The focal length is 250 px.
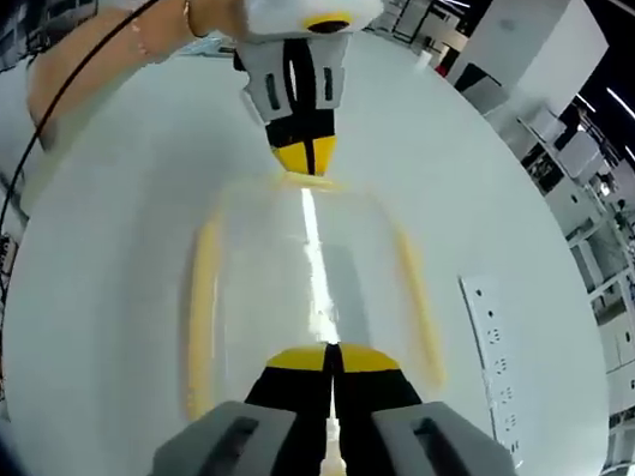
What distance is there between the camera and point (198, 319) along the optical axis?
0.614ft

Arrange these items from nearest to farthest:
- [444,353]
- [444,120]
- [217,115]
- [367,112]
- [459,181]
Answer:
[444,353], [217,115], [459,181], [367,112], [444,120]

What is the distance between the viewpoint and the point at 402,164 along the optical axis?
38.8cm

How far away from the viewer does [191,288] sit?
7.84 inches

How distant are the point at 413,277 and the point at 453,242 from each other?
0.106 meters

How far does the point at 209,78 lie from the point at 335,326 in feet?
1.611

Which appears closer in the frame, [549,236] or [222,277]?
[222,277]

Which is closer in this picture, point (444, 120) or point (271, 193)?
point (271, 193)

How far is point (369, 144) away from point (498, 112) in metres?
2.611

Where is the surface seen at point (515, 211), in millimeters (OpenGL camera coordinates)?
(453, 59, -450)

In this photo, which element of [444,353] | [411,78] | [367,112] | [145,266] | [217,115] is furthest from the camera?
[411,78]

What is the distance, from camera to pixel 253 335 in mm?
194

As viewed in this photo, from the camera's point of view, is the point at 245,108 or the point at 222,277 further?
the point at 245,108

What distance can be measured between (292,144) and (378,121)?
0.346 meters

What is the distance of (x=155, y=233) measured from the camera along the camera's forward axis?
0.214 m

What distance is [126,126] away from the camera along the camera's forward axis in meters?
0.276

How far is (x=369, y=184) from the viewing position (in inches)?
13.20

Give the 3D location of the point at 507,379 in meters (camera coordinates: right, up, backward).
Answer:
(0.242, -0.187, -0.221)

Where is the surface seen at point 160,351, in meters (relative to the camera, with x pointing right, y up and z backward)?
(-0.128, -0.092, -0.162)

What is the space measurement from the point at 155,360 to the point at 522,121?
2.948m

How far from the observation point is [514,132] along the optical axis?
2.036 m

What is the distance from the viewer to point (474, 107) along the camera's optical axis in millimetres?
1156

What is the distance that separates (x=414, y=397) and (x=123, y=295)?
231mm
